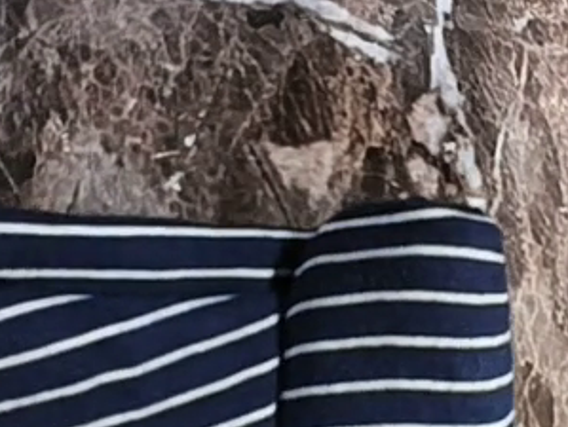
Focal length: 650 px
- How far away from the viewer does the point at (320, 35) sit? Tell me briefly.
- That's 13.8 cm.
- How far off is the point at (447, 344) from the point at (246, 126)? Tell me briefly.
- I'd say 6.0 cm.
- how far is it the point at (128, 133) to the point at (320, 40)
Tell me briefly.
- I get 4.8 cm.
